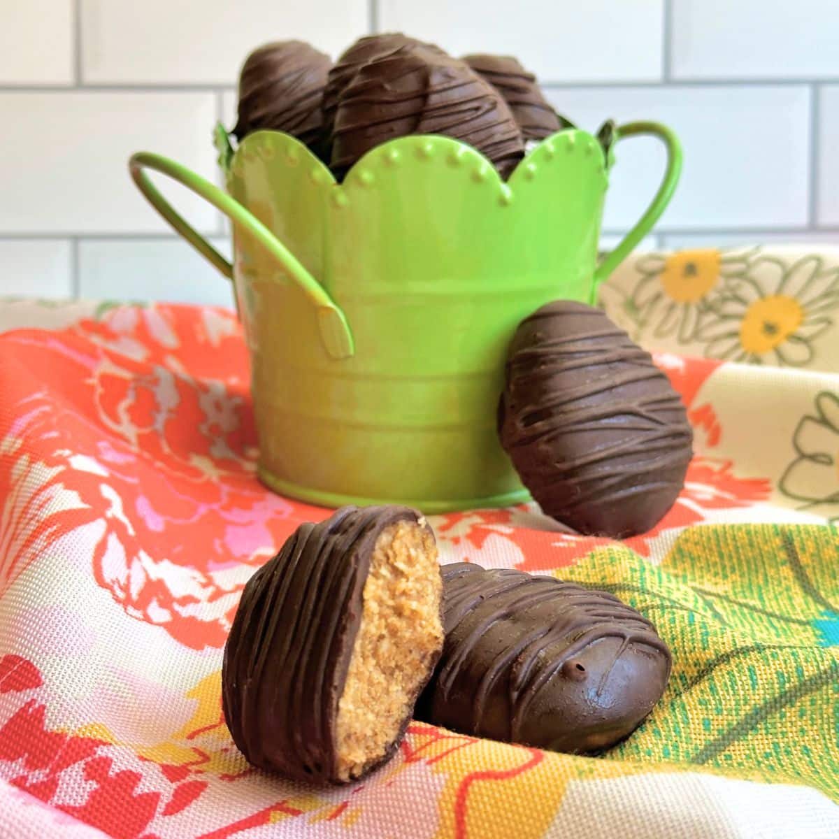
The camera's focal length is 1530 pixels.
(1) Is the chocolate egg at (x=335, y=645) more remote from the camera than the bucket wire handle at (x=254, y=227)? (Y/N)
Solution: N.
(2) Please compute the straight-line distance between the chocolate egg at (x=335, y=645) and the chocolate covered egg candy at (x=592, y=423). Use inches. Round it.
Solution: 5
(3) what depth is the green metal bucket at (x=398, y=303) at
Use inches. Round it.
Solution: 16
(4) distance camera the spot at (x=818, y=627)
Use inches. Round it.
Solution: 13
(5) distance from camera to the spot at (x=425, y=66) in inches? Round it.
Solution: 15
